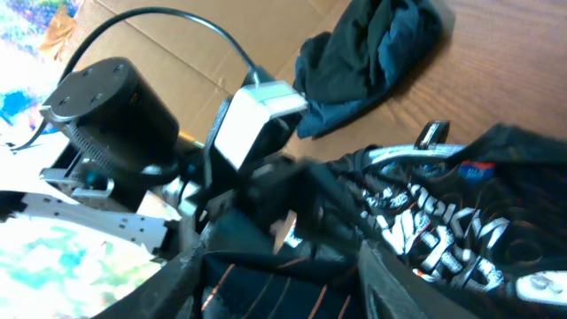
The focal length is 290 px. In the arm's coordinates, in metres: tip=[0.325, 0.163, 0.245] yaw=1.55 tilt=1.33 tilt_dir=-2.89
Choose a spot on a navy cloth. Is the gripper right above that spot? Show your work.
Navy cloth: pixel (353, 62)
Where the gripper would land: (295, 270)
Offset right in the picture ≈ -0.020 m, after correcting for the viewing angle (in raw pixels, the point is right of the landing spot)
Offset up in the picture ≈ 0.408 m
Picture right, in the arm's axes = (cos(yaw), sin(yaw)) = (cos(1.55), sin(1.55)) = (0.021, 1.000)
Picture up, in the arm's axes = (-sin(yaw), cos(yaw)) = (-1.000, 0.021)
Move = offset right * picture right + offset up * picture up = -0.020 * (0.021, 1.000) + 0.408 * (-1.000, 0.021) = (-0.408, -0.011) m
Goal = tip + move = (0.325, 0.163) + (-0.408, -0.011) = (-0.083, 0.152) m
Length of the move = sqrt((-0.408)^2 + (-0.011)^2) = 0.408 m
Lined up (within 0.02 m)? 0.408 >= 0.02, so no
